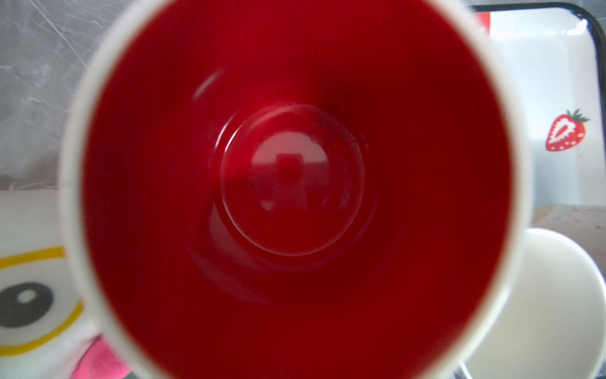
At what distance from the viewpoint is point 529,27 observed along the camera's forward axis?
196mm

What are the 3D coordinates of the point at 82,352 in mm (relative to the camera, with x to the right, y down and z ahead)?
(-126, 92, 125)

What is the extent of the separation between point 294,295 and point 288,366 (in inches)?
1.13

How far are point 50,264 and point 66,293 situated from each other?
1.7 cm

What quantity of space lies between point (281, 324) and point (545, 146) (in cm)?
28.5

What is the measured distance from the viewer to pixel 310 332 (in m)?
0.070

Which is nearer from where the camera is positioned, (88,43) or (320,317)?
(320,317)

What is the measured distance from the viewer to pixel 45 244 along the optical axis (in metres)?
0.116

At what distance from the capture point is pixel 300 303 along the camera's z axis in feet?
0.280

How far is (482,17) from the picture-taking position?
0.189 metres

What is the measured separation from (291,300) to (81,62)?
24.5cm

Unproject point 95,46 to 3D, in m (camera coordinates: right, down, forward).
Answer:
(-0.169, -0.110, 0.179)

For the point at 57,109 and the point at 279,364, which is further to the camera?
the point at 57,109

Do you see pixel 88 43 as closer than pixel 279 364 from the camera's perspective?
No

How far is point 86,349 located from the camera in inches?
5.01

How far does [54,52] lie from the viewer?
0.177 m

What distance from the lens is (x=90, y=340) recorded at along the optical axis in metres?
0.127

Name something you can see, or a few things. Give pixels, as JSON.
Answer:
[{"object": "red-inside cup", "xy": [295, 181]}]
